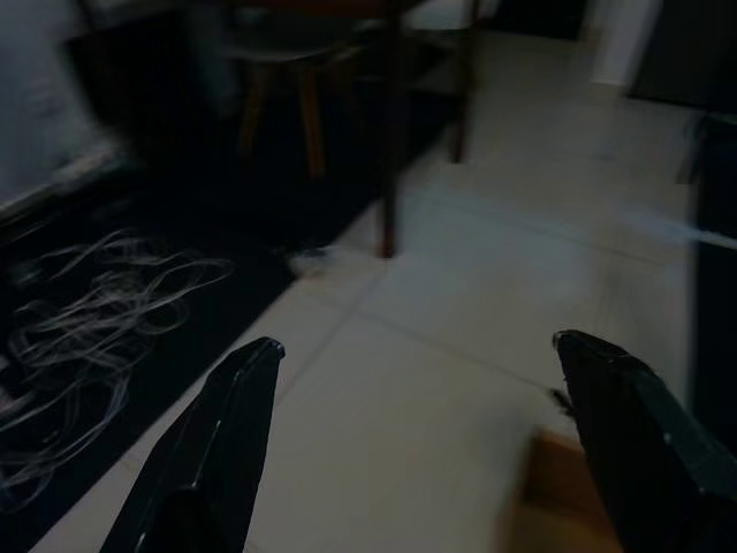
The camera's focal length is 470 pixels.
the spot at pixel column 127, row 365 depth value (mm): 1017
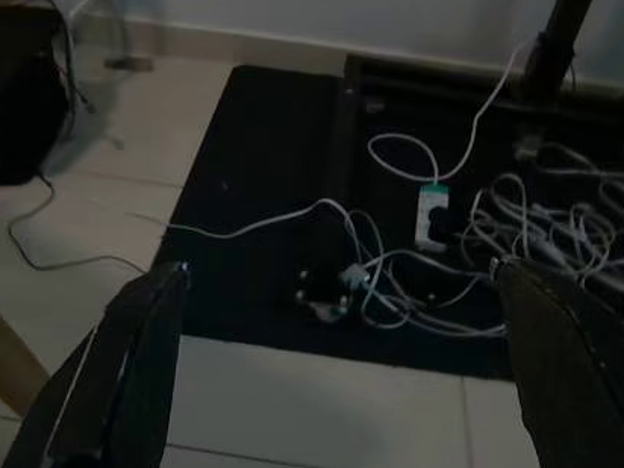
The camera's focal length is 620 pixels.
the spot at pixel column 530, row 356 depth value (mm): 98
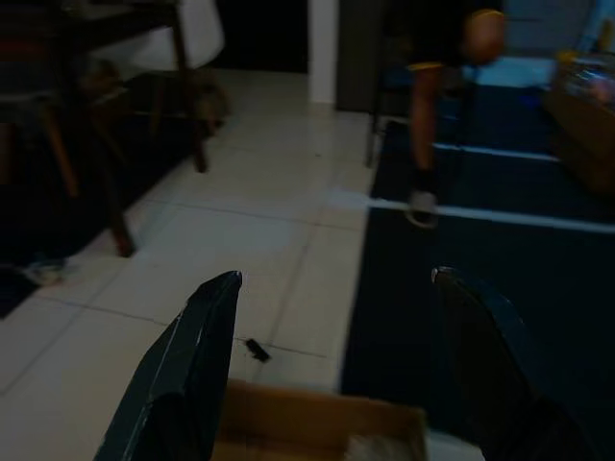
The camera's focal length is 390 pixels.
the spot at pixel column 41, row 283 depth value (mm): 1130
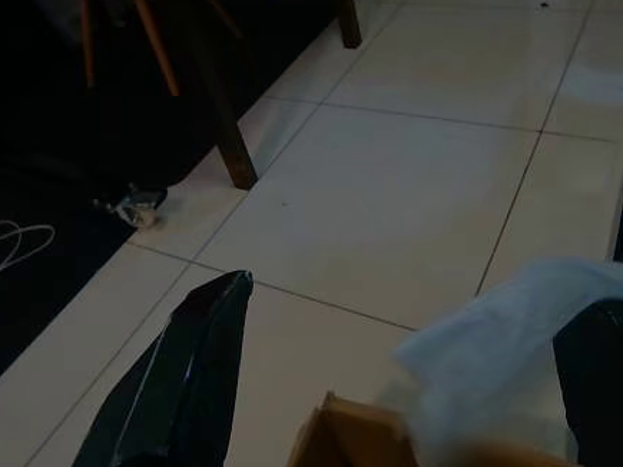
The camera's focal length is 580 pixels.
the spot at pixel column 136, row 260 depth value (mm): 1189
